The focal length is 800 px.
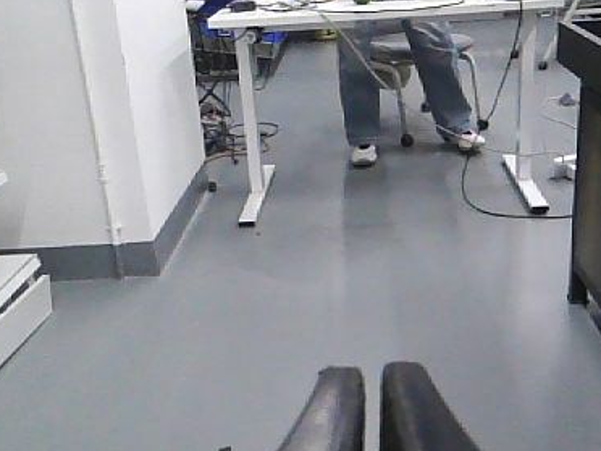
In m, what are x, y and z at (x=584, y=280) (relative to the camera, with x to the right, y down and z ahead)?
(0.748, 0.146, 2.057)

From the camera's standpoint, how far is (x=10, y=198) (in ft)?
8.331

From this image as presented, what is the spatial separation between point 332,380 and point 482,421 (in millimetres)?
1677

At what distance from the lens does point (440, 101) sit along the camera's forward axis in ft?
11.815

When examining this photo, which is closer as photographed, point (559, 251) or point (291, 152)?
point (559, 251)

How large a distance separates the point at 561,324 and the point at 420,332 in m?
0.370

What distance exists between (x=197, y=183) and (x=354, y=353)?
1392 millimetres

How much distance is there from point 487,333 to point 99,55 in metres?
1.345

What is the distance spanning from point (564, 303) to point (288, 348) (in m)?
0.775

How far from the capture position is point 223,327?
221.3 centimetres

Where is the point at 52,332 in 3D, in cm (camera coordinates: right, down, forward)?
(-68.2, 29.6, 228.5)

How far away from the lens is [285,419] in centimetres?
176.9

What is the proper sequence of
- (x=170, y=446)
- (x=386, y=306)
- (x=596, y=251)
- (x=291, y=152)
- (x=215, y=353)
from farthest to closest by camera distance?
(x=291, y=152)
(x=386, y=306)
(x=215, y=353)
(x=596, y=251)
(x=170, y=446)

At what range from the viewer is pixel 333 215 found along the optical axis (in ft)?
9.773

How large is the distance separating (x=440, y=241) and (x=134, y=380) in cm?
114.2

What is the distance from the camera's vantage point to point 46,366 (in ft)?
6.923

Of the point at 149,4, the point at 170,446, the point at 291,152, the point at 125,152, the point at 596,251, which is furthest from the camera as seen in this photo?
the point at 291,152

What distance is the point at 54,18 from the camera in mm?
2323

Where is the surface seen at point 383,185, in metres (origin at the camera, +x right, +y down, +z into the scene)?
(0.344, -0.167, 3.274)

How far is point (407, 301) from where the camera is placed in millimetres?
2259

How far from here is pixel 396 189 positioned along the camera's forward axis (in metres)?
3.195

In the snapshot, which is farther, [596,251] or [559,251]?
[559,251]

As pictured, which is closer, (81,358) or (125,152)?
(81,358)
